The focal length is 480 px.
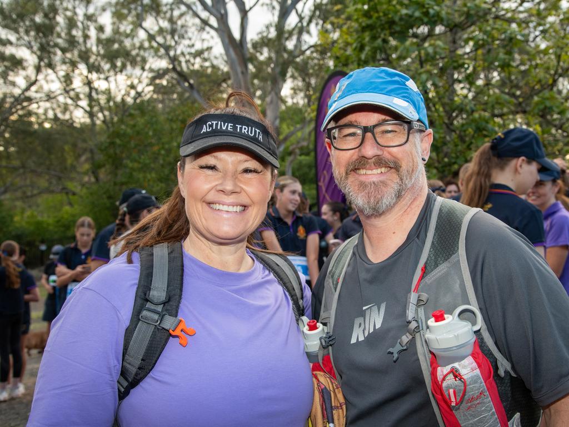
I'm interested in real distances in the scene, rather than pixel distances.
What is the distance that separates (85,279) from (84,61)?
26.7 metres

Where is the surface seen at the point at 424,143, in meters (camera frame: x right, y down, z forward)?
(0.64, -0.32, 2.20)

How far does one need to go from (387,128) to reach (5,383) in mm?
6631

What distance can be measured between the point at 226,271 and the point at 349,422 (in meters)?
0.78

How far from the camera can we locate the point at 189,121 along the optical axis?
2.18 m

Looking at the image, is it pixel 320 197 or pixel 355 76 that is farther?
pixel 320 197

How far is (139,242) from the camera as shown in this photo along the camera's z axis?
1975 mm

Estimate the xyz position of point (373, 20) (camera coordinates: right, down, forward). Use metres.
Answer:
(1.28, -2.76, 6.92)

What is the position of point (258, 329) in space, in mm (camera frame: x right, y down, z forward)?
(-102, 446, 1861)

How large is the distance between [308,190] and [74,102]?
14.4m

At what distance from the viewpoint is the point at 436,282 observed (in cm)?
174

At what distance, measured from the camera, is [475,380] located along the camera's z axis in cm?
151

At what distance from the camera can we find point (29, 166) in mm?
27438

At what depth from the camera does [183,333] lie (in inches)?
67.0

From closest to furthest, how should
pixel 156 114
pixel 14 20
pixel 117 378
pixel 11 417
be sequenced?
1. pixel 117 378
2. pixel 11 417
3. pixel 156 114
4. pixel 14 20

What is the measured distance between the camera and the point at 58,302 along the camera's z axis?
6672 millimetres

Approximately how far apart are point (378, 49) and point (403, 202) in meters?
5.69

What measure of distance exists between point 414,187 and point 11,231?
26.9 m

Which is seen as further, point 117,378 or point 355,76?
point 355,76

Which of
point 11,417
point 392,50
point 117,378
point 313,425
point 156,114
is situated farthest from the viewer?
point 156,114

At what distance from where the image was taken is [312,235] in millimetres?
5867

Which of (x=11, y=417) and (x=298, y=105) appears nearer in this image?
(x=11, y=417)

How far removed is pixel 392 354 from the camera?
1.77 m
